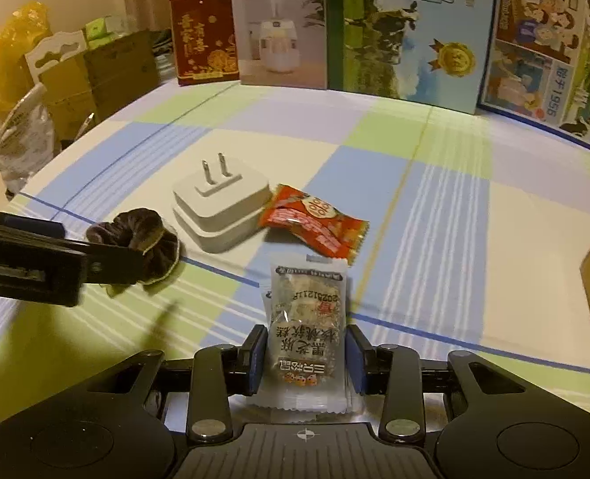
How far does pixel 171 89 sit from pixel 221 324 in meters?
0.447

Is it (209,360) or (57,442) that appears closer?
(57,442)

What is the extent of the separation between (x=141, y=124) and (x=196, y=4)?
0.673 ft

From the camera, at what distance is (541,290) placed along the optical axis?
17.4 cm

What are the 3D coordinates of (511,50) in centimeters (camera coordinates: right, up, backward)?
(27.7, 24.9, -31.0)

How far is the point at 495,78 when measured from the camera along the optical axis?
0.347m

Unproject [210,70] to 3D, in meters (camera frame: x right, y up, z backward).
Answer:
(-0.134, 0.267, -0.462)

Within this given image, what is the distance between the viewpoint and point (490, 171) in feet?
0.896

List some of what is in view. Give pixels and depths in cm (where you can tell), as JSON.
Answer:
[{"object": "clear snack packet", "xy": [306, 328]}, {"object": "checked tabletop", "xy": [461, 222], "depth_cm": 22.5}, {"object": "scrunchie", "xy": [138, 239], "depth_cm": 19.1}]

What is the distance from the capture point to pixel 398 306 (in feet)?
0.585

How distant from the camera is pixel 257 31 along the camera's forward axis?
390 millimetres

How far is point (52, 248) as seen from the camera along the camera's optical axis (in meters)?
0.089

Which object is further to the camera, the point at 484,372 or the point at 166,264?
the point at 166,264

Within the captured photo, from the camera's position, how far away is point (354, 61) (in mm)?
380

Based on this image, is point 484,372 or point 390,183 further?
point 390,183

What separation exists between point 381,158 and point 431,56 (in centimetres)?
18.2

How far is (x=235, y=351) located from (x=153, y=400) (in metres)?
0.035

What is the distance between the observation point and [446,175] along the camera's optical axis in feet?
0.880
